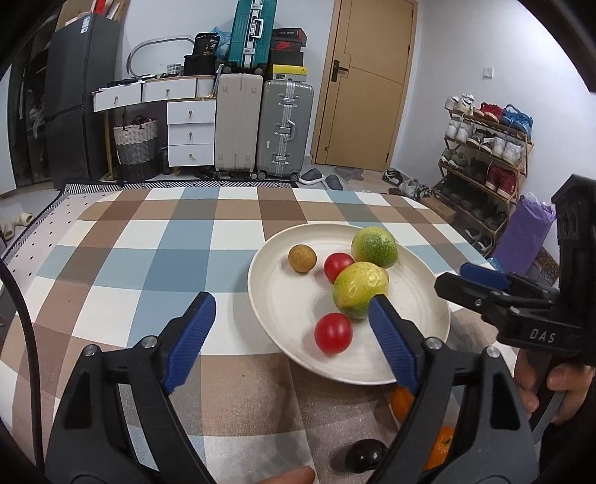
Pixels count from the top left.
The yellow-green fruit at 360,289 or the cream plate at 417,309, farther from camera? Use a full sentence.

Checking the yellow-green fruit at 360,289 against the cream plate at 417,309, the farther from the camera turns out to be the cream plate.

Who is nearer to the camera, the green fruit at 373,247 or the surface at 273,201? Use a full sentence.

Between the surface at 273,201 and the green fruit at 373,247, the nearer to the camera turns out to be the green fruit at 373,247.

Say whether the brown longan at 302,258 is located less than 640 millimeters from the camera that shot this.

yep

